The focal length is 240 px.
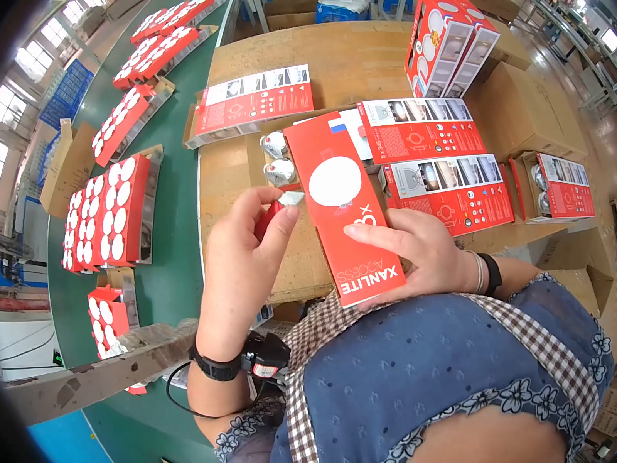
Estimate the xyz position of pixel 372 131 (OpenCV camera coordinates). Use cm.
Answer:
(14.2, -22.7, 49.0)

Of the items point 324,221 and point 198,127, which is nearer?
point 324,221

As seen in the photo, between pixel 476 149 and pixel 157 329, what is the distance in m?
0.80

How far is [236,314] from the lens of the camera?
170 millimetres

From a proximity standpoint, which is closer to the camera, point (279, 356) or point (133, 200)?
point (279, 356)

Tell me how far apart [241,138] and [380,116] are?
34.6 cm

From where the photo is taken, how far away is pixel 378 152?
1.579 ft

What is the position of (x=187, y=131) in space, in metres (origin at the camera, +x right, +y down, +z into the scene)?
(-0.361, -0.289, 0.582)

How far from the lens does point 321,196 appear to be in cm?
21.2

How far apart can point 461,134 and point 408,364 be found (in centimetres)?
55.6

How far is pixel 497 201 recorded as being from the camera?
0.43m

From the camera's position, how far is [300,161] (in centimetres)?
21.9

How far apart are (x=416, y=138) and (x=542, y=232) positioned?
20.15 inches

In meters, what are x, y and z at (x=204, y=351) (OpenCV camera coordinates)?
(-0.100, 0.112, 0.188)

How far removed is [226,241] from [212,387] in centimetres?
17.7

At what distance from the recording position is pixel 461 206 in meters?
0.44

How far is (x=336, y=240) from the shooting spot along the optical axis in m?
0.21

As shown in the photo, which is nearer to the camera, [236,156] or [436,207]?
[436,207]

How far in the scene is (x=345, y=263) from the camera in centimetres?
20.3

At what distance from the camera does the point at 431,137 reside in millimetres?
473

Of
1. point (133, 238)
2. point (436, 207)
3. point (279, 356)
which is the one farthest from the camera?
point (133, 238)

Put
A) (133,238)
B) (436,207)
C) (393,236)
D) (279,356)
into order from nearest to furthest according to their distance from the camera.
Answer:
(393,236) < (279,356) < (436,207) < (133,238)

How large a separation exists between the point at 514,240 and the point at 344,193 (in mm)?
597
